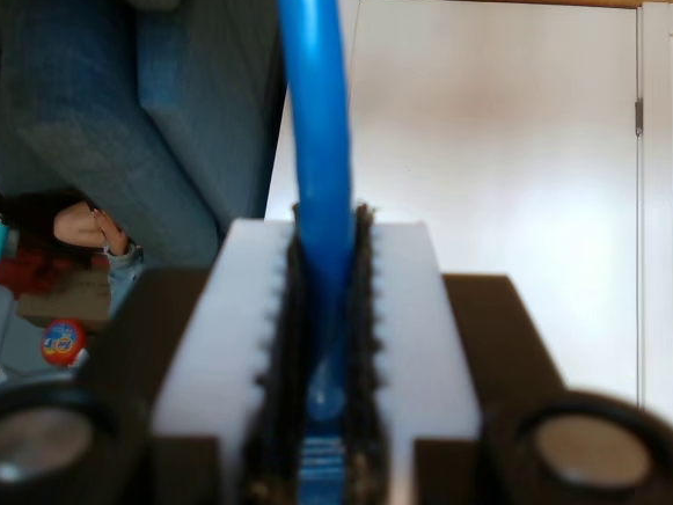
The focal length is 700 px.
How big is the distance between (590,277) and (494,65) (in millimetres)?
634

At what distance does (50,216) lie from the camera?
270.6cm

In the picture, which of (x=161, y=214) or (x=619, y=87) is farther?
(x=619, y=87)

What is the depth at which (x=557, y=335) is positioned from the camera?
1.601 m

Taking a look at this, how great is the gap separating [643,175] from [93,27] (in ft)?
4.300

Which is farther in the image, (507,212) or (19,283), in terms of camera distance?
(19,283)

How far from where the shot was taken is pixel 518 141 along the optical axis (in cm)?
179.0

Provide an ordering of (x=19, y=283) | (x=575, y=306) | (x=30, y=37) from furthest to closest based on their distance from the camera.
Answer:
(x=19, y=283), (x=575, y=306), (x=30, y=37)

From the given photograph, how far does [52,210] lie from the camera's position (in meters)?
2.678

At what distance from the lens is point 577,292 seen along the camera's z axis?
5.345 feet

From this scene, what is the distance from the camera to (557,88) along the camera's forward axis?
184.1 cm

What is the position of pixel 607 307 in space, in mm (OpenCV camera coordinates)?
(617, 125, 1609)

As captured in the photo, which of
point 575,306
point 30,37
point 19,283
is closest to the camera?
point 30,37

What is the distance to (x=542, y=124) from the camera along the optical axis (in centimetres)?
180.3

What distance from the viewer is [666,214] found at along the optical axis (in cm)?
167.3

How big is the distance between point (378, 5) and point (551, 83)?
1.756 ft

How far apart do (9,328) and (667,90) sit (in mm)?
3450

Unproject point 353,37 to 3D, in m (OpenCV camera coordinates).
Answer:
(0.048, -0.596, 1.953)

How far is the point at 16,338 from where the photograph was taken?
12.817 ft

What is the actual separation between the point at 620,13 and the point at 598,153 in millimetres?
457

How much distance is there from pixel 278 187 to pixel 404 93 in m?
0.439

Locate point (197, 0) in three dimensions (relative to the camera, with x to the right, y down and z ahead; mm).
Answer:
(-237, -431, 1211)

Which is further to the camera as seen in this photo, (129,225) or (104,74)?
(129,225)
